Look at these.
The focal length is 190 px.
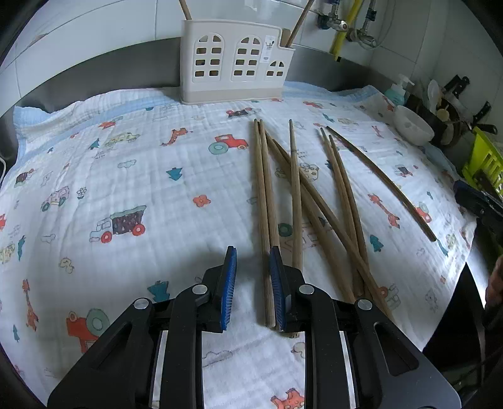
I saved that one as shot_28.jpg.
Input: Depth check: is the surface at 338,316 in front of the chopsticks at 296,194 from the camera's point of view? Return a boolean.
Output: true
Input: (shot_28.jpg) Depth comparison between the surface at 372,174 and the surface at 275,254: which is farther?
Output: the surface at 372,174
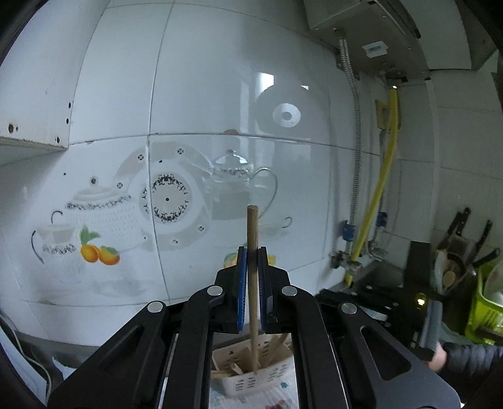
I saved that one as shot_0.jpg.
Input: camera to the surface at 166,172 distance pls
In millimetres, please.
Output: roughly 236 millimeters
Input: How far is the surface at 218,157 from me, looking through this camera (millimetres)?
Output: roughly 265 millimeters
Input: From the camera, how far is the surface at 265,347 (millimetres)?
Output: roughly 296 millimeters
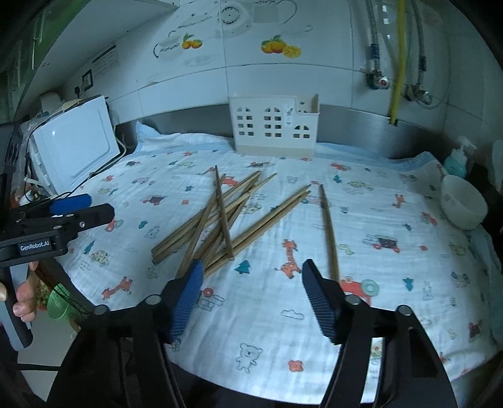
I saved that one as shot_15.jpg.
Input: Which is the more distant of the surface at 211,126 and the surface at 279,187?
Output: the surface at 211,126
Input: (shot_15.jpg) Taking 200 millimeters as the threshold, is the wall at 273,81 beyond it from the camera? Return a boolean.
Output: true
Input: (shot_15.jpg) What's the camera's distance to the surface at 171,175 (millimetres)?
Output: roughly 393 millimeters
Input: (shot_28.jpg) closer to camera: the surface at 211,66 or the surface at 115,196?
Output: the surface at 115,196
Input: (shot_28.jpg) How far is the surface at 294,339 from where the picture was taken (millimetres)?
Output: roughly 100 millimeters
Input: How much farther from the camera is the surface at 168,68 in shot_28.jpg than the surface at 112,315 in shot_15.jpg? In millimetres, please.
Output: 211 millimeters
